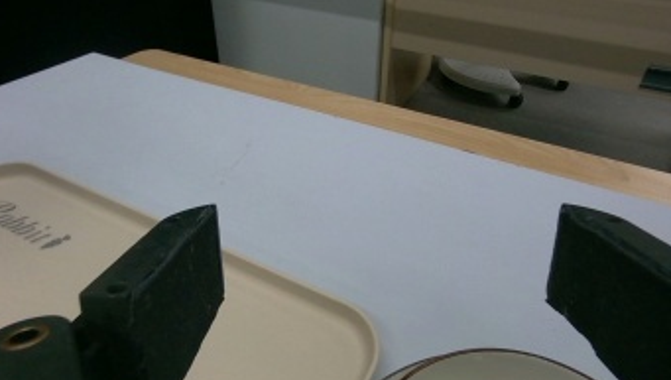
depth at the tray at (58, 290) ... 28.2 centimetres.
more remote of the surface at (459, 219) and the surface at (213, 158) ... The surface at (213, 158).
the surface at (396, 245) z distance from camera ... 31.7 centimetres.
direct distance the surface at (241, 65)–the tray at (58, 290) ... 156.2 centimetres.
camera-to-surface at (368, 121) distance ... 49.9 centimetres.
the surface at (56, 79) depth ... 56.3 centimetres.
the surface at (400, 10) depth (from camera) ... 138.5 centimetres.
